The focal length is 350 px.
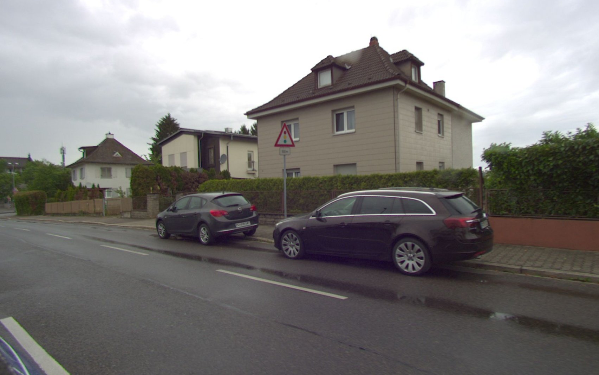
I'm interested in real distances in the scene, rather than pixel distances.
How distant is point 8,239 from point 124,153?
128 ft

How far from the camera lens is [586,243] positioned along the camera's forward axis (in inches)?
286

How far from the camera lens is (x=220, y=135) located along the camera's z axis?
33.7 meters

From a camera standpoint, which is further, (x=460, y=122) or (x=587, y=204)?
(x=460, y=122)

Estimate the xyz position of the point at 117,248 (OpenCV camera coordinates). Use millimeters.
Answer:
(-5218, 1688, 10015)

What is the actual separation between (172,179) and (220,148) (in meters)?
11.4

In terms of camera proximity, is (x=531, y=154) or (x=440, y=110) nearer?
(x=531, y=154)

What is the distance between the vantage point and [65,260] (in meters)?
8.42

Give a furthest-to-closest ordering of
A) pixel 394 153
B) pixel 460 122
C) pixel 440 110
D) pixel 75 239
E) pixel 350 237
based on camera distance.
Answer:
pixel 460 122, pixel 440 110, pixel 394 153, pixel 75 239, pixel 350 237

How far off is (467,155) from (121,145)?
45152mm

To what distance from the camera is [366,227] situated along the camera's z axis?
6.57 m

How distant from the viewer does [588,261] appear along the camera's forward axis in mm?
6503

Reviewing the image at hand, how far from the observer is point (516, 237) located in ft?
26.8

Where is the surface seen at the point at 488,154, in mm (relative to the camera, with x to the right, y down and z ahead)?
(4485, -765, 8337)

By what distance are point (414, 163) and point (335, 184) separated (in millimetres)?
7361

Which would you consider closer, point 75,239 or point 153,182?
point 75,239

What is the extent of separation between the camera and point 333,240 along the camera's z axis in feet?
23.4

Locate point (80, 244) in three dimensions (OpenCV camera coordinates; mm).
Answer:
(-7008, 1762, 11194)

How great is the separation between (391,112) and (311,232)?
10.9 metres

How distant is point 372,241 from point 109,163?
47384mm

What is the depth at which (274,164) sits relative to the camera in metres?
21.8

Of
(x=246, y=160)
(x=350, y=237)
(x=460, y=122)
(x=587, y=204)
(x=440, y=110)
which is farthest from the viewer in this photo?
(x=246, y=160)

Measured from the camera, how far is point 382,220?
6.50 m
